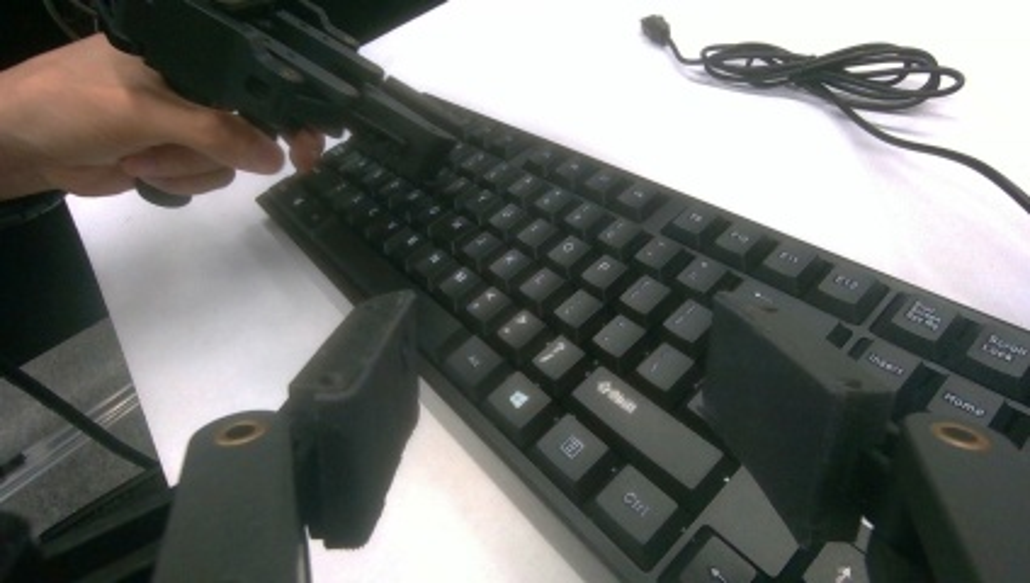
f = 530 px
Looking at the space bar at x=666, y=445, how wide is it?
0.6 in
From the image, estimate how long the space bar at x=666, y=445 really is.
1.7 in
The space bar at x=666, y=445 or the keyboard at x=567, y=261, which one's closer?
The space bar
